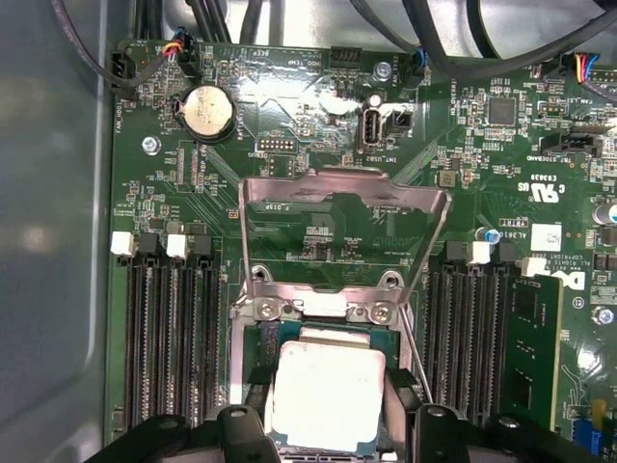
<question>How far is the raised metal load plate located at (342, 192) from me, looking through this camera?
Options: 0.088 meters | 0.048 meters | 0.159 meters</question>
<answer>0.159 meters</answer>
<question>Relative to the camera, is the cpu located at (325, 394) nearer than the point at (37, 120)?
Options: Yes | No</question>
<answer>No</answer>
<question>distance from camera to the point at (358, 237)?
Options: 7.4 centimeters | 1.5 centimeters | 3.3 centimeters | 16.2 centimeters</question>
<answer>16.2 centimeters</answer>
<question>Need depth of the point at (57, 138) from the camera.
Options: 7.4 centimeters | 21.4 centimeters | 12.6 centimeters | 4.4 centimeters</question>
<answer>12.6 centimeters</answer>
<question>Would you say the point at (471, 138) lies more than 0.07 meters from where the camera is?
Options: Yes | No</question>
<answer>Yes</answer>
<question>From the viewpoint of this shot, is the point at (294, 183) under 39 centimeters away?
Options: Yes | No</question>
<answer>Yes</answer>
